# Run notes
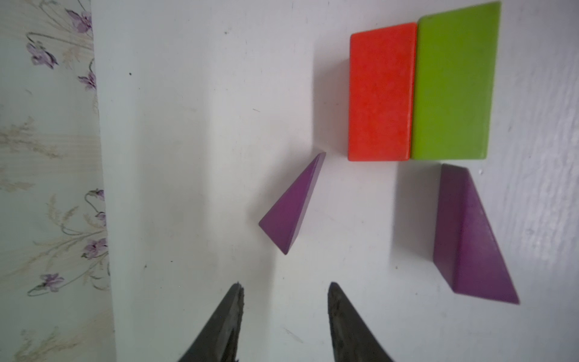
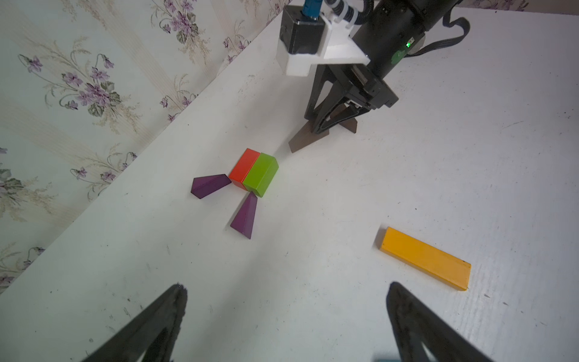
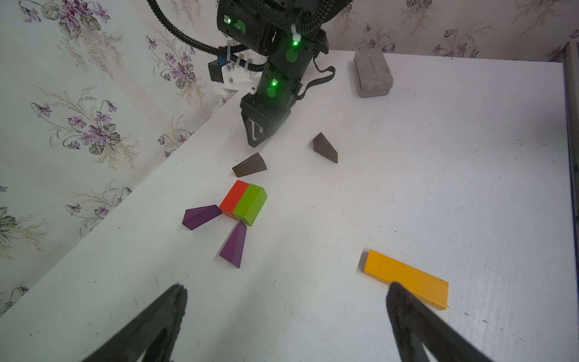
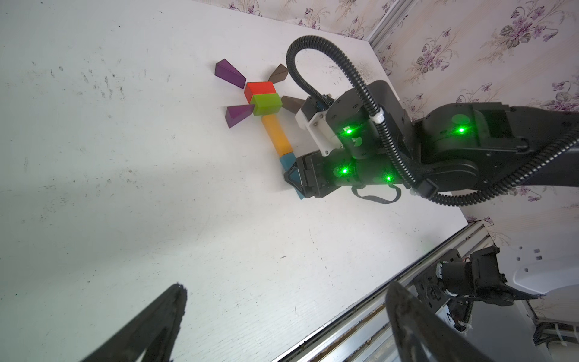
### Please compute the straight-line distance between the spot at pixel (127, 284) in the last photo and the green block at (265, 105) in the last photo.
about 13.8 inches

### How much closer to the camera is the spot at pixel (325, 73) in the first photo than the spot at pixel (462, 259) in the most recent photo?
15.8 inches

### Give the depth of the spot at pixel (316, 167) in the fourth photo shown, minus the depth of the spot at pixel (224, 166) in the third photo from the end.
-2.7 inches

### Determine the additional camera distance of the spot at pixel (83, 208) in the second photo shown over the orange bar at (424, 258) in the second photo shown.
about 7.3 inches

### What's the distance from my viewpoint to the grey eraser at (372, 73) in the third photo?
about 18.8 inches

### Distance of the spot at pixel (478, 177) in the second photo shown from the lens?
about 11.2 inches

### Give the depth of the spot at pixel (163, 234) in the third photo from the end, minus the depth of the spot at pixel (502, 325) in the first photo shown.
8.8 inches

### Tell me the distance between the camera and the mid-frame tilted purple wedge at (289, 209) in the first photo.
about 4.8 inches

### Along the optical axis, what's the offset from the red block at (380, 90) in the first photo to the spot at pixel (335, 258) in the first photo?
about 1.9 inches

